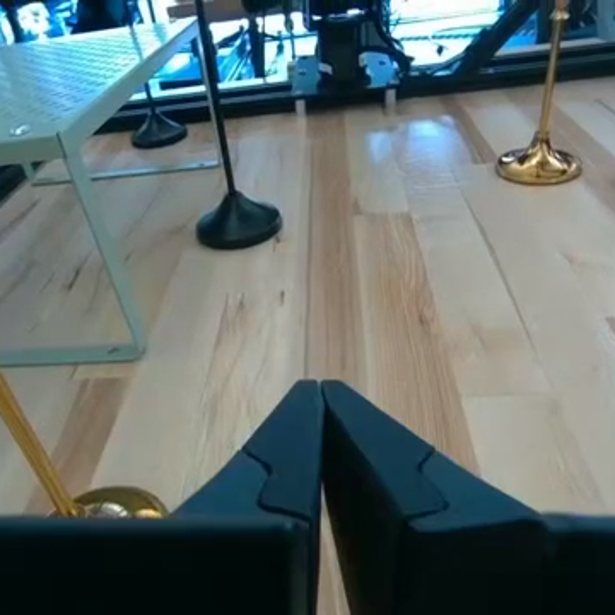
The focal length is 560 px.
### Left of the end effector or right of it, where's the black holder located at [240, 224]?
left

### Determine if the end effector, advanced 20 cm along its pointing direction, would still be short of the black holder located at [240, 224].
yes

